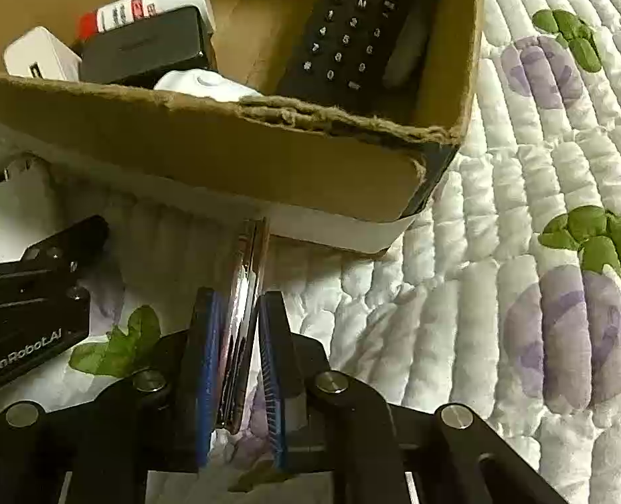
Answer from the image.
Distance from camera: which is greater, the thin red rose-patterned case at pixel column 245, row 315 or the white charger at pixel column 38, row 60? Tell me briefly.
The more distant is the white charger.

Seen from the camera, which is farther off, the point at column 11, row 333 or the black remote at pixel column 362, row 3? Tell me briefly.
It's the black remote at pixel column 362, row 3.

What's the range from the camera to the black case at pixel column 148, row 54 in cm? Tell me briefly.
Approximately 16.8 cm.

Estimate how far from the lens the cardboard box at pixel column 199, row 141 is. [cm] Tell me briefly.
Roughly 9.8 cm from the viewpoint.

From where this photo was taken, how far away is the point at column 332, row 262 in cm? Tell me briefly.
It's 18.6 cm away.

